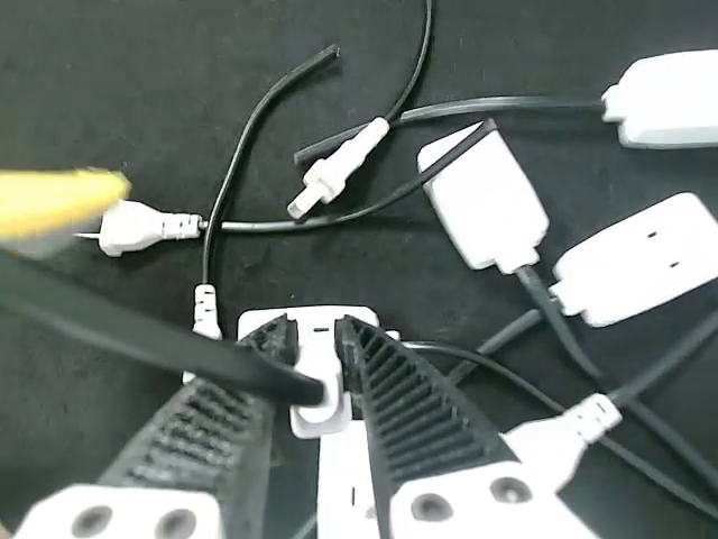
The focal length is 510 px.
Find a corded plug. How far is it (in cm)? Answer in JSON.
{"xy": [662, 101], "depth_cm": 18.4}
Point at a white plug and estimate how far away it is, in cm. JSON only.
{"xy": [325, 179], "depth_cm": 19.3}
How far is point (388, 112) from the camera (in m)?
0.219
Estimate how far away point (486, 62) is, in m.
0.220
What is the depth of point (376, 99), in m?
0.222
